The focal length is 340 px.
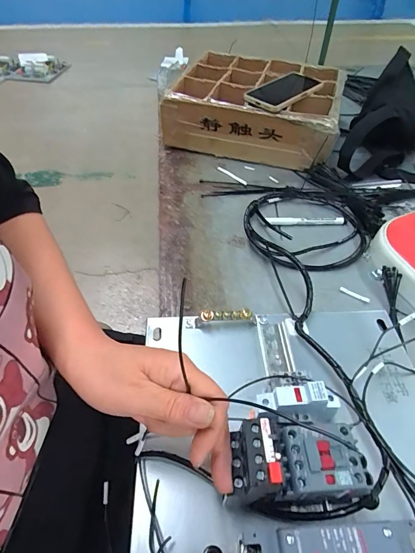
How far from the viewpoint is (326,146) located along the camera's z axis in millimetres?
622

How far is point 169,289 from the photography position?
481 millimetres

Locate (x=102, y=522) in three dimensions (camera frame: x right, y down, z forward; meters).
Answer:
(-0.106, 0.249, 0.346)

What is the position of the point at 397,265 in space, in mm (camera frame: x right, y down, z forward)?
(265, -16, 476)

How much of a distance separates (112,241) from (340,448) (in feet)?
4.24

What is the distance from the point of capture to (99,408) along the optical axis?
0.26 m

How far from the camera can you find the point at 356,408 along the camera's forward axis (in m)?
0.34

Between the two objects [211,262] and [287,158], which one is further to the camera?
[287,158]

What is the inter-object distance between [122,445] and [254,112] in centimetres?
56.2

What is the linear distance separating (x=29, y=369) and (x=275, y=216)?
44.0 cm

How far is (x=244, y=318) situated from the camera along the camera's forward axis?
42.0cm

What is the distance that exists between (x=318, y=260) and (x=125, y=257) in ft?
3.19

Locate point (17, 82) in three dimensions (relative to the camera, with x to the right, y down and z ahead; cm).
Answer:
(-124.8, -127.5, 224.1)

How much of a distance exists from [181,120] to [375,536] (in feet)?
2.15

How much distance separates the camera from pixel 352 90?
0.93m

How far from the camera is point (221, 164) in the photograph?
2.218ft

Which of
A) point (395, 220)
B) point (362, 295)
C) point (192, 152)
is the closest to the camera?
point (362, 295)

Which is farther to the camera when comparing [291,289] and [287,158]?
[287,158]

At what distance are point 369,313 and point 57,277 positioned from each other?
37.5cm

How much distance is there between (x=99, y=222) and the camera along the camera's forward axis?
147.7 centimetres

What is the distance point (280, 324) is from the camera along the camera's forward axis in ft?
1.41

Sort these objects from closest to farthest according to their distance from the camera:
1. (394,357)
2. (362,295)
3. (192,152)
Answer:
(394,357)
(362,295)
(192,152)

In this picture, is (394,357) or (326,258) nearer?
(394,357)
